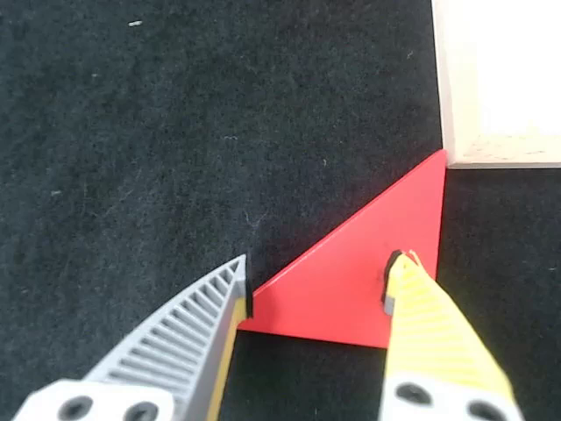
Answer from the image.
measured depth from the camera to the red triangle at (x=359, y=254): 0.128 metres
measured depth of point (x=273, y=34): 0.145 metres
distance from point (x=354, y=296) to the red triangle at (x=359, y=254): 0.013 metres
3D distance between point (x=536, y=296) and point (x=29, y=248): 0.174 metres
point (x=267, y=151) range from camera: 0.140 metres
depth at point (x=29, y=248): 0.133 metres
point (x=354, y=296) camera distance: 0.125 metres
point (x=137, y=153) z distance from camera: 0.139 metres
